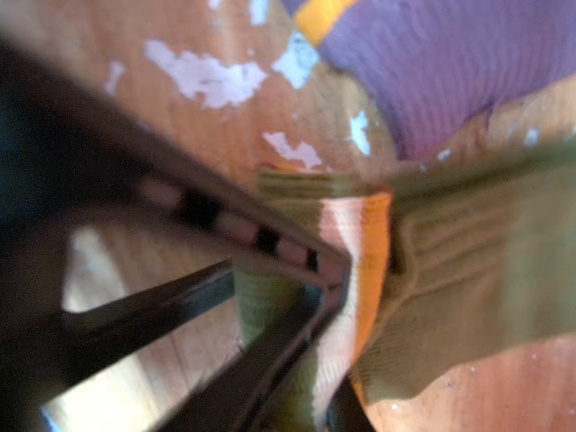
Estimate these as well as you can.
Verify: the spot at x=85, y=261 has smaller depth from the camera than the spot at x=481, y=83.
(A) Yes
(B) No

(B)

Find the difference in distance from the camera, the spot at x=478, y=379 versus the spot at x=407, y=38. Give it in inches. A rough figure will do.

2 inches

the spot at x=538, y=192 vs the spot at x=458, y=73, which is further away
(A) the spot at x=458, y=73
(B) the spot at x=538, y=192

(B)

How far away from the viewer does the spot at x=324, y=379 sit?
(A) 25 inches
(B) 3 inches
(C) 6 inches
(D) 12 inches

(B)

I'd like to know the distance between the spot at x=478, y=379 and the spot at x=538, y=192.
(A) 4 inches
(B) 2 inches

(A)

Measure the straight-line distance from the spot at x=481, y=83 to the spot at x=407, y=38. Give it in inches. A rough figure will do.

1 inch

